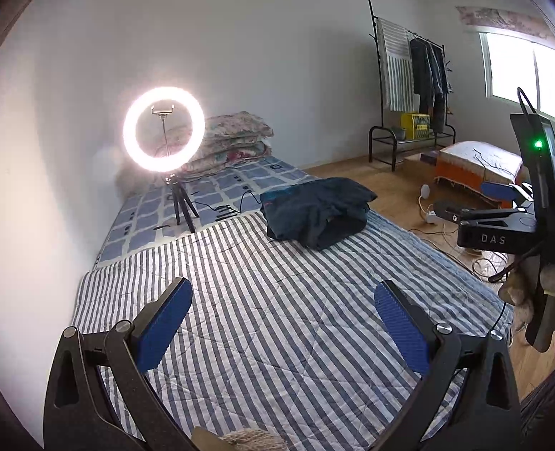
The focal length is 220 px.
| dark navy garment position in the image | (x=318, y=212) |
| striped mattress cover (x, y) | (x=245, y=314) |
